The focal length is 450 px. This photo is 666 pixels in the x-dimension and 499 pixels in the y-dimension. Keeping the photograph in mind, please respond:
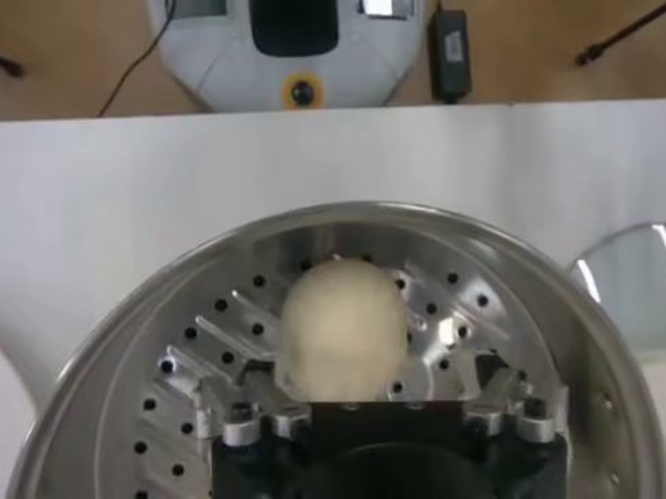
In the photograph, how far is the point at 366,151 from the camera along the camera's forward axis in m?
0.41

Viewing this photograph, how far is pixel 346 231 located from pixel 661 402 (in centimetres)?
34.1

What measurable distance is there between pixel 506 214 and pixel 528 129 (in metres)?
0.09

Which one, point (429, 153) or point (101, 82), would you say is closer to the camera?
point (429, 153)

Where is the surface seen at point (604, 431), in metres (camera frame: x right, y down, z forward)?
(0.149, 0.100, 0.235)

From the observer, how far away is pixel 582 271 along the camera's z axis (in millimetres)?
431

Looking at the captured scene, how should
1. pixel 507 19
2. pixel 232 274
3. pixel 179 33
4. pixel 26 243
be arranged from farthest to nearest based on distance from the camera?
pixel 507 19 → pixel 179 33 → pixel 26 243 → pixel 232 274

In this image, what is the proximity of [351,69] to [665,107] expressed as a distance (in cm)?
58.7

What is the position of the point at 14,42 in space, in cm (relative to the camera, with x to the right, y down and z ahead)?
(-73.4, -47.6, 106.2)

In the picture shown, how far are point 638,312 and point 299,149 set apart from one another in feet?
1.23

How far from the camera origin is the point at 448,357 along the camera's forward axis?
0.895 feet

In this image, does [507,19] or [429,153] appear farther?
[507,19]

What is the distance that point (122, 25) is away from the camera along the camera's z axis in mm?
1082

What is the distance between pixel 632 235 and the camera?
437 mm

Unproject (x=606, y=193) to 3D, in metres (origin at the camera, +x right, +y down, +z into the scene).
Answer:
(0.277, -0.057, 0.438)

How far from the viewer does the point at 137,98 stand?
3.622 feet

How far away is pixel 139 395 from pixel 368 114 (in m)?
0.30

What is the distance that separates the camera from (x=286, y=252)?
257 millimetres

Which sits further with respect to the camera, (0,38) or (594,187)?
(0,38)

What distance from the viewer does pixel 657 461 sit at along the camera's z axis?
204 millimetres

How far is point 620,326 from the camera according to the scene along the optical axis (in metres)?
0.43

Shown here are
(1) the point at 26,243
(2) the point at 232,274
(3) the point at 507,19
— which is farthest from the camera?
(3) the point at 507,19

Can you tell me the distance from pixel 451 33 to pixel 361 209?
1155mm
